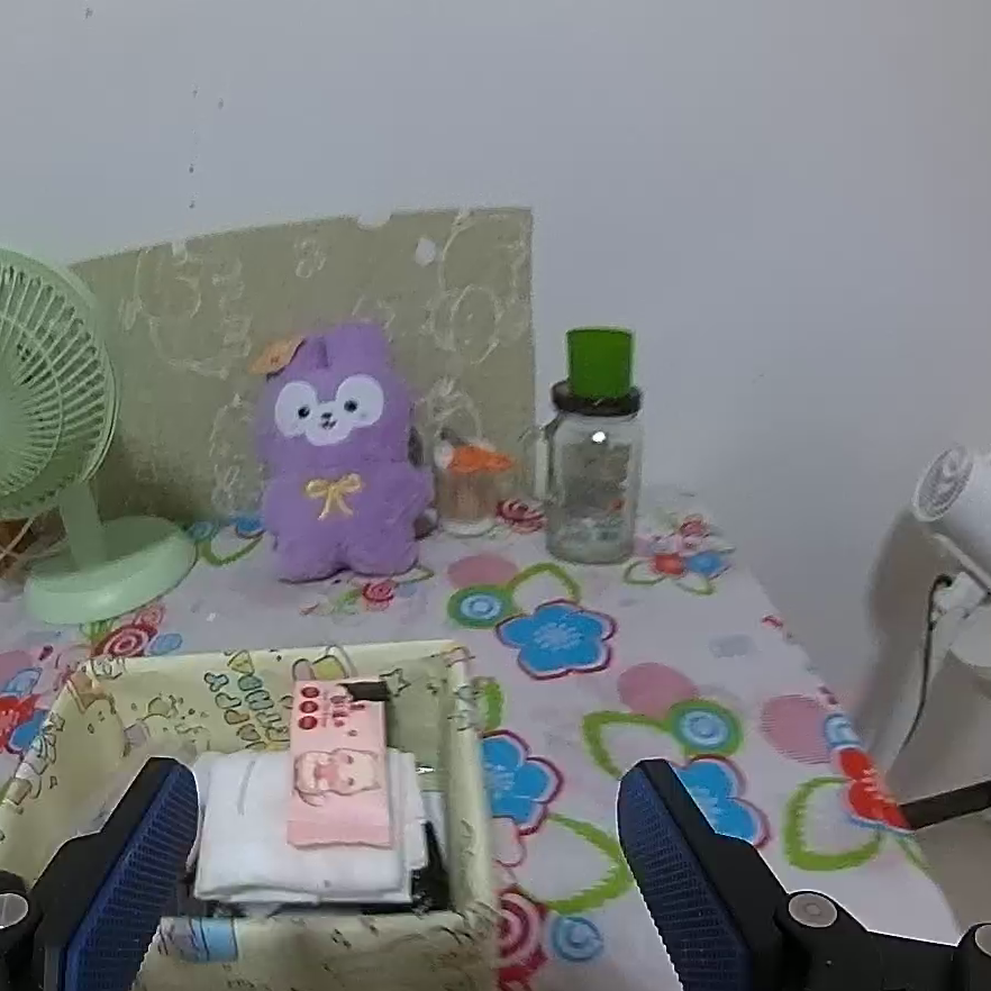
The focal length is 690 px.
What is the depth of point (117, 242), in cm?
55.2
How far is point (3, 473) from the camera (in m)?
0.437
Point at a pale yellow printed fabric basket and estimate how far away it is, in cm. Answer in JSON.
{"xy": [308, 972], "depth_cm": 20.4}
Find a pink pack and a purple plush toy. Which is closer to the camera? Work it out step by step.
Pink pack: pixel (339, 729), depth ≈ 28.5 cm
Purple plush toy: pixel (345, 496), depth ≈ 54.2 cm
Depths: 28.5 < 54.2
Answer: pink pack
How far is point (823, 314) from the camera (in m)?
0.566
